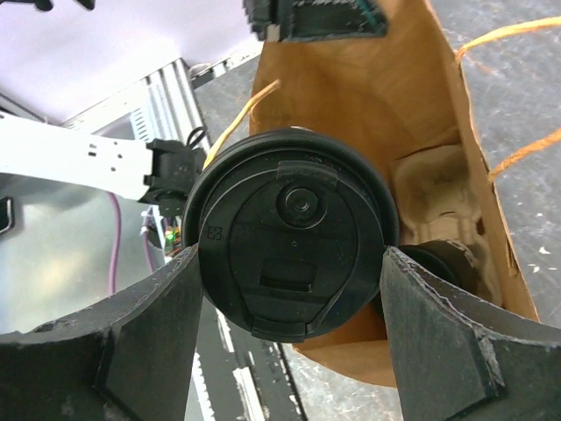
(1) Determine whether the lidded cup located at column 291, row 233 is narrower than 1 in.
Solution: no
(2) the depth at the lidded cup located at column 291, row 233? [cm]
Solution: Somewhere near 14.1 cm.
